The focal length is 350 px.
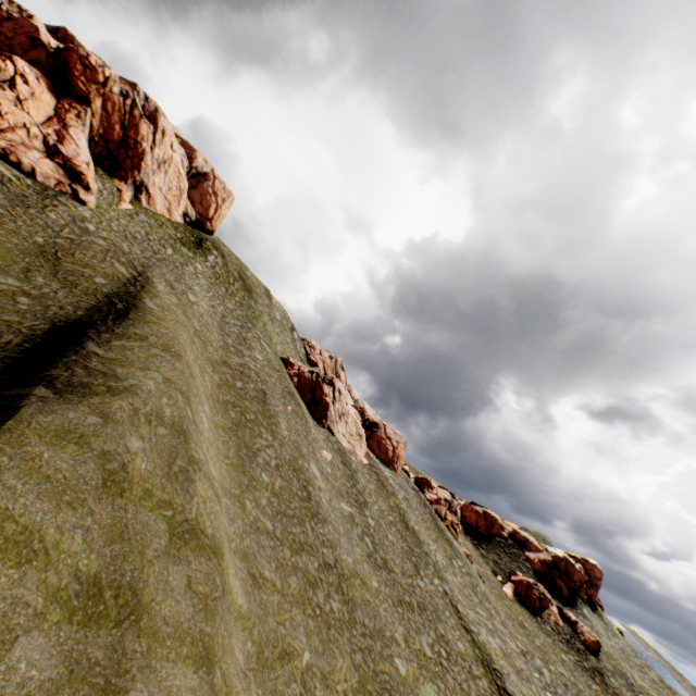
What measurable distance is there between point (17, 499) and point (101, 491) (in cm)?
233

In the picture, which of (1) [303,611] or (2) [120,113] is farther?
(2) [120,113]

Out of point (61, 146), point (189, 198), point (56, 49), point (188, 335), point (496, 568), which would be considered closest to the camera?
point (188, 335)

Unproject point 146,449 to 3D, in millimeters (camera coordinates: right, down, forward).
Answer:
(-8120, 4093, 14008)

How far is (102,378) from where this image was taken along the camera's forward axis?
1548 centimetres

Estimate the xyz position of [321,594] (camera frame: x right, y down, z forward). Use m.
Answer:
(-1.66, 15.35, 21.69)

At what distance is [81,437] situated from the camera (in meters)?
12.0

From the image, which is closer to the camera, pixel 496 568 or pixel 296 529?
pixel 296 529

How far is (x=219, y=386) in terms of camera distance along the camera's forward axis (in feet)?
98.3

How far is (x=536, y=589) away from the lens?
52.4m

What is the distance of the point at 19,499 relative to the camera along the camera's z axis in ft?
30.6

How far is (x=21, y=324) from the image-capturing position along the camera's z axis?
17500mm

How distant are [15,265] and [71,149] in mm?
17954

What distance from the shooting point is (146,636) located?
10.1 m

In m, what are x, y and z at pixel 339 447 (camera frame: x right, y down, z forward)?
(-1.04, 12.65, 44.25)

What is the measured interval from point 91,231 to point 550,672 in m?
65.5

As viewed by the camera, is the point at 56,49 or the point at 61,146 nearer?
the point at 61,146

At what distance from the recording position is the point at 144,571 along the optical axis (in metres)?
11.2

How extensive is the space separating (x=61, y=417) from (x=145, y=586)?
6336 mm

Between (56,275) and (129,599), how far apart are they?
21.9 metres

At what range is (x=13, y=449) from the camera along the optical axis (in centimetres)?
985

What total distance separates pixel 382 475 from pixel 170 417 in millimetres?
36475

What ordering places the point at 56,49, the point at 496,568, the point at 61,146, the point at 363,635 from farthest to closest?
the point at 496,568 > the point at 56,49 > the point at 61,146 > the point at 363,635
